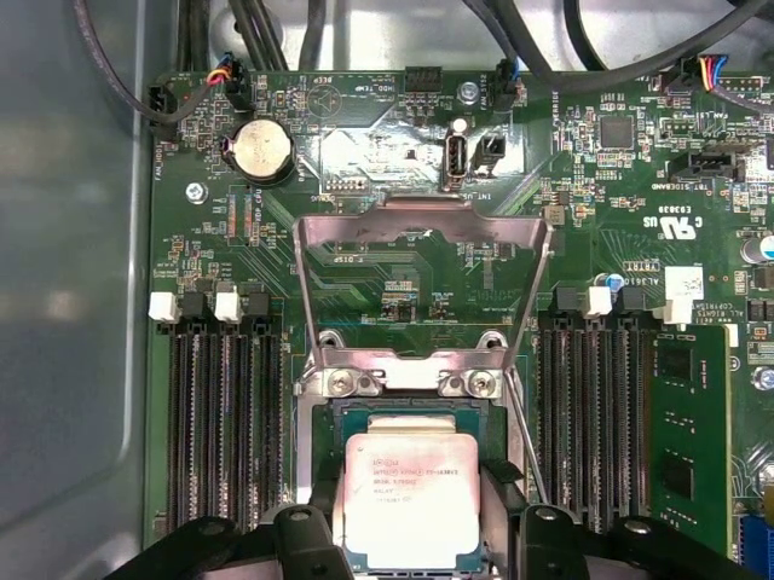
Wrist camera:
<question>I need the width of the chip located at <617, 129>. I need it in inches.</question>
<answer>about 0.4 inches</answer>
